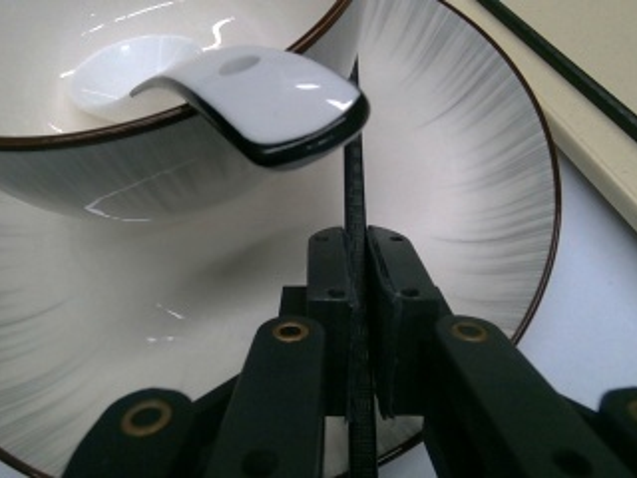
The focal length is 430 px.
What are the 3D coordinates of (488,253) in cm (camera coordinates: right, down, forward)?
(4.8, 0.4, 12.2)

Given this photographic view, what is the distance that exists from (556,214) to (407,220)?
0.043 metres

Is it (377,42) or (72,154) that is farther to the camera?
(377,42)

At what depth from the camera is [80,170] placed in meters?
0.077

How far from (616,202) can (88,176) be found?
0.150 metres

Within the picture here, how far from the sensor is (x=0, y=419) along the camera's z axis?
0.311 ft

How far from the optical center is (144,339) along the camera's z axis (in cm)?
12.3

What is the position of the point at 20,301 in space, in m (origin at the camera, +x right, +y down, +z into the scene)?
(-0.086, 0.018, 0.122)

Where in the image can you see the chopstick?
(353,200)

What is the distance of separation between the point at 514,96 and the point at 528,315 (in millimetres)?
71

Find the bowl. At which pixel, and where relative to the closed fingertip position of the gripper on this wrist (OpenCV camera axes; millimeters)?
[38,150], offset (-54, -22, -43)

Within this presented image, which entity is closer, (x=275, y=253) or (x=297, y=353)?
(x=297, y=353)

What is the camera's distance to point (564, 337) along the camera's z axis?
0.126 meters

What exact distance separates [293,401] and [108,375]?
84mm

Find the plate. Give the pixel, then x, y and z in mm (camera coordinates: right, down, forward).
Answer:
(444, 188), at (41, -17, 141)

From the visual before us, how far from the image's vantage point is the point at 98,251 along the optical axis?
136 mm

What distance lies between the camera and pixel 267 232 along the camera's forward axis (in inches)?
5.45

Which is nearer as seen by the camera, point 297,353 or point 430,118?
point 297,353

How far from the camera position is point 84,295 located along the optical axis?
0.129 metres

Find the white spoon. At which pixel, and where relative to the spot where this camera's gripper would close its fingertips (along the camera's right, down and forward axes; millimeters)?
[237, 94], offset (-18, -26, -58)

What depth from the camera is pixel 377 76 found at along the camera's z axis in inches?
6.38
